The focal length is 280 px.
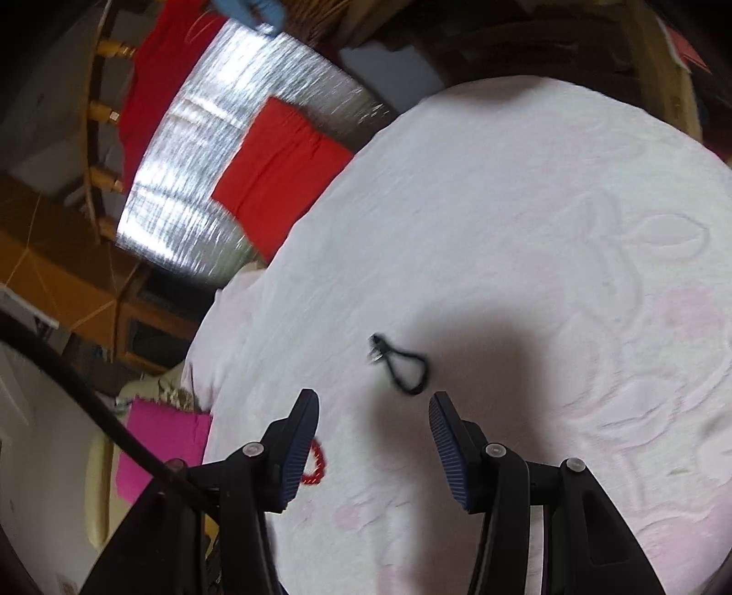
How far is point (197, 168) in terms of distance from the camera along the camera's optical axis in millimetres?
728

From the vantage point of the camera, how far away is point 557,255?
156 mm

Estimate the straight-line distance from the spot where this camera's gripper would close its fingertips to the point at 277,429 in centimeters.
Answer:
5.3

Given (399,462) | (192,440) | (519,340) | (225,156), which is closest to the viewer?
(519,340)

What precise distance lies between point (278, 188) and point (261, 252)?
20.5 cm

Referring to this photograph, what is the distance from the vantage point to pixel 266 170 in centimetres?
69.7

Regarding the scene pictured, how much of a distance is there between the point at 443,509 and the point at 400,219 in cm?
28.7

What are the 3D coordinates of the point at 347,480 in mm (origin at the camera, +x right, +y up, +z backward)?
(-20, -137, -213)

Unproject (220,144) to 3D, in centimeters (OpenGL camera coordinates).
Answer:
(-50.0, 58.8, -69.7)

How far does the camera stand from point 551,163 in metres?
0.178

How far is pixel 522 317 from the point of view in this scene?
0.164m

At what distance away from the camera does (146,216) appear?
77.1cm

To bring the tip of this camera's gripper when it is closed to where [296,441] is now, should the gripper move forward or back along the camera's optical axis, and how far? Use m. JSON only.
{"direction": "back", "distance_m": 0.043}

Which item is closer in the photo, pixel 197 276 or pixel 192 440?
pixel 192 440

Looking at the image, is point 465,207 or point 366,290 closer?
point 465,207

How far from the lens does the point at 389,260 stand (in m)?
0.291

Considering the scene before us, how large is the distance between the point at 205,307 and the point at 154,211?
0.473m

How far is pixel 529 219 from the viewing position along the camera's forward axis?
182mm

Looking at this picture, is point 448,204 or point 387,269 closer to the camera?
point 448,204

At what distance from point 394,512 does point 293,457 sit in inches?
5.46

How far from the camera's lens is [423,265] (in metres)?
0.251

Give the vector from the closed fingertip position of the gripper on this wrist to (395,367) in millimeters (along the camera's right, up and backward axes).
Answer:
(19, -2, -100)

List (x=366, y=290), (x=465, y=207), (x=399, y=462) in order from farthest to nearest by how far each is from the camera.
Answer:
1. (x=366, y=290)
2. (x=465, y=207)
3. (x=399, y=462)

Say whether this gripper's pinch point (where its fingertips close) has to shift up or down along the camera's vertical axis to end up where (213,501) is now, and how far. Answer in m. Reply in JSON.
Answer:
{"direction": "down", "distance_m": 0.017}

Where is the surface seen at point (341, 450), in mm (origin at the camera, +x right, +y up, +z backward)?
(-26, -116, -233)

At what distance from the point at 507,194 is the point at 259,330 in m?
0.490

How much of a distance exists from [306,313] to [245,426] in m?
0.228
